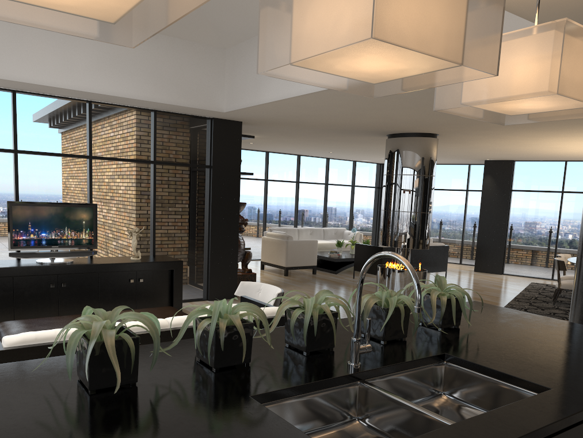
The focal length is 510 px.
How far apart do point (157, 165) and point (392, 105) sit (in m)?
3.34

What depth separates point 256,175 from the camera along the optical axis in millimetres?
12849

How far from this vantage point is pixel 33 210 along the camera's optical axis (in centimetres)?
593

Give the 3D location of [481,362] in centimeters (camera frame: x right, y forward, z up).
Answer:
(71, 184, -53)

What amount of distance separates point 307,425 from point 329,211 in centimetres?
1280

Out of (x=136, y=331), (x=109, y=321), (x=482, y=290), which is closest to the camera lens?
(x=109, y=321)

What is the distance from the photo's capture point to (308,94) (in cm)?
559

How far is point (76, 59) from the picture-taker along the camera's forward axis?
236 inches

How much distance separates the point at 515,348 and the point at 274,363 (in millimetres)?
1028

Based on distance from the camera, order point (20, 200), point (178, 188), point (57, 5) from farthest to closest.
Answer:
point (178, 188), point (20, 200), point (57, 5)

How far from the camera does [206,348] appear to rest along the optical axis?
5.46 ft

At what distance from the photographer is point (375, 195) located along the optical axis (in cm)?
1527

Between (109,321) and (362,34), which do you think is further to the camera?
(109,321)

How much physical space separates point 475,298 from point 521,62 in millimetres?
7718

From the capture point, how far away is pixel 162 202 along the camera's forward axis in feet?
24.0

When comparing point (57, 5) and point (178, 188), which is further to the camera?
point (178, 188)

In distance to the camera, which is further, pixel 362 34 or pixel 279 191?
pixel 279 191

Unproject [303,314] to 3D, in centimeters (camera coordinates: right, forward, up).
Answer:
(4, 185, -35)

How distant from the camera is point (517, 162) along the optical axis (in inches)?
481

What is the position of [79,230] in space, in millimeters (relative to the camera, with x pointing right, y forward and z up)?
(-2594, 6226, -141)

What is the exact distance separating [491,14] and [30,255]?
18.9ft

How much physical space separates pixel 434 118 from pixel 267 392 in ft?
19.4

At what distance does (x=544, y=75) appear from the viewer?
1.87 m
